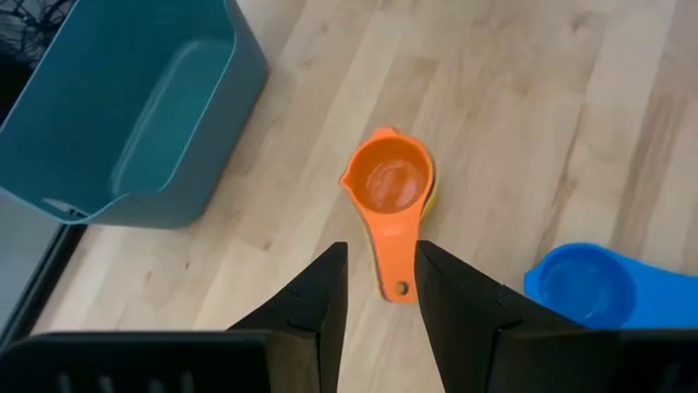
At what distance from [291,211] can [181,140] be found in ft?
0.61

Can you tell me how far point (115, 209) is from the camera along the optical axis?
0.947ft

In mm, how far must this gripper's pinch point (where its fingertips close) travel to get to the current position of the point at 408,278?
172

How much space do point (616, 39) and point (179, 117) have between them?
0.48 meters

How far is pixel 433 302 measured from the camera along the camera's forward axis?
9.1cm

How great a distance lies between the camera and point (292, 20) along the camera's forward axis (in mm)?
439

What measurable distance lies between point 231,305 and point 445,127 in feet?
0.91

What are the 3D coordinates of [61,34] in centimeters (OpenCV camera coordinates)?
(-29.9, -17.1, 36.0)

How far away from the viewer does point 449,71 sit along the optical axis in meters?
0.36

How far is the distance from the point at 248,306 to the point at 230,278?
0.04 metres

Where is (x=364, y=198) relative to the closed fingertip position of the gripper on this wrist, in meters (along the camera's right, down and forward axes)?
(0.001, -0.021, 0.201)

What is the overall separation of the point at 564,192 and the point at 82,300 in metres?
0.52

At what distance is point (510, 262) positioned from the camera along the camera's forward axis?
295mm

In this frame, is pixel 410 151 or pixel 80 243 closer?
pixel 410 151

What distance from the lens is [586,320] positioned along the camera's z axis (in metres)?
0.26

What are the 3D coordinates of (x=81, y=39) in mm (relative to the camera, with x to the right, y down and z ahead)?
(-292, -173, 377)

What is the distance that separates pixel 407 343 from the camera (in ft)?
0.98

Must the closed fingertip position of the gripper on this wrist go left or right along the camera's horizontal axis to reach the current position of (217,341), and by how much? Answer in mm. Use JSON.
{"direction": "left", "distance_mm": 24}

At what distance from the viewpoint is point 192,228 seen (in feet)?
1.29

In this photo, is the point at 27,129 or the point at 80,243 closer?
the point at 27,129

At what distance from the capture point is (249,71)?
380 millimetres

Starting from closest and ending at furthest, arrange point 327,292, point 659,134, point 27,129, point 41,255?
point 327,292
point 659,134
point 27,129
point 41,255

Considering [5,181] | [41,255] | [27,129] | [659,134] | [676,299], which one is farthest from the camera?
[41,255]

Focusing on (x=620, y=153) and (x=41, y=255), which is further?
(x=41, y=255)

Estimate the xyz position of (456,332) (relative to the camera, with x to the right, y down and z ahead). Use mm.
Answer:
(23, 29, 77)

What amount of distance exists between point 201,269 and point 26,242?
0.823ft

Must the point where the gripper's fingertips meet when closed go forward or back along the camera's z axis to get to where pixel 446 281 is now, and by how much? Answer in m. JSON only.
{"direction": "back", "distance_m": 0.029}
